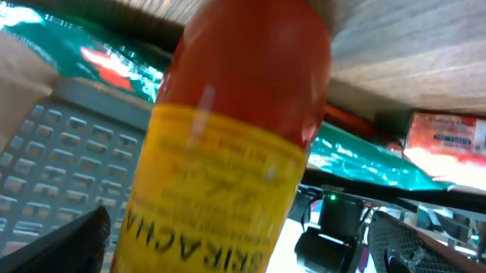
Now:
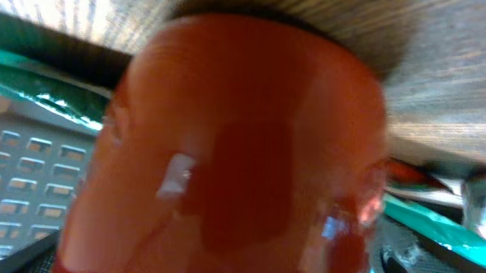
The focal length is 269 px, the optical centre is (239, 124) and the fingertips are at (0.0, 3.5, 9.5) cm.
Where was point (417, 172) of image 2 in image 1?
[373, 128]
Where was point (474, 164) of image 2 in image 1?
[403, 109]
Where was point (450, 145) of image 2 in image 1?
[381, 88]
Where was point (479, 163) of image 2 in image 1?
[404, 106]
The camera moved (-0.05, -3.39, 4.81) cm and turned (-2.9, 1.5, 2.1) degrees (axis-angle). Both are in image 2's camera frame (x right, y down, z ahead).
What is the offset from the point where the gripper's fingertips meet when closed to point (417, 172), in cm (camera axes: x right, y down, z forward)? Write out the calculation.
Same point in image 1: (373, 128)
Lens distortion: small
With the camera's turn undone = (373, 128) rotated by (2.9, -1.5, -2.1) degrees = (364, 110)
Shift in y = 110 - 172 = -62 px
Pixels from centre = 110 - 124 = -14 px
Depth = (focal length * move down - pixels from centre * move ahead) / shift = (269 * (-3.39) - (-14) * 4.81) / (-62) = (-911.91 - (-67.34)) / (-62) = -844.57 / (-62) = 13.6 cm
Right of the camera = (x - centre x) * depth / focal length = (417 - 239) * 13.6 / 269 = 9.0 cm
Down from the camera = (y - centre y) * depth / focal length = (172 - 124) * 13.6 / 269 = 2.4 cm
From the fingertips = (right, down, depth) - fingertips = (9.0, 2.4, 13.6) - (0.0, 3.5, 9.5) = (9.0, -1.1, 4.1) cm
Between the fingers? no
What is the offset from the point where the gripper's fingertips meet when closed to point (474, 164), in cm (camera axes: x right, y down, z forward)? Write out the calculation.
Same point in image 1: (403, 109)
Lens distortion: small
With the camera's turn undone = (403, 109) rotated by (2.9, -1.5, -2.1) degrees = (393, 90)
Shift in x = 393 - 474 = -81 px
Pixels from centre = 393 - 239 = 154 px
Depth = (focal length * move right - pixels from centre * move ahead) / shift = (269 * (-0.05) - 154 * 4.81) / (-81) = (-13.45 - 740.74) / (-81) = -754.19 / (-81) = 9.3 cm
Right of the camera: about 8.3 cm
Down from the camera: about 1.4 cm
From the fingertips = (right, down, depth) - fingertips = (8.3, 1.4, 9.3) - (0.0, 3.5, 9.5) = (8.3, -2.1, -0.2) cm
Between the fingers? no
